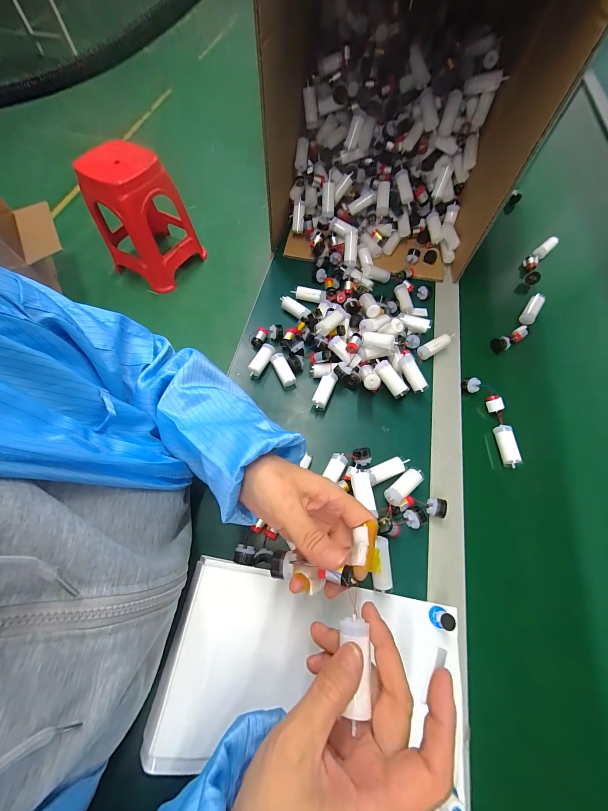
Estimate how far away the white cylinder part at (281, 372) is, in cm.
41.7
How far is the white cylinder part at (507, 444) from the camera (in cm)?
38.4
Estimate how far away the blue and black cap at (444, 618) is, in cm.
29.4
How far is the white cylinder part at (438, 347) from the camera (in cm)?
44.1
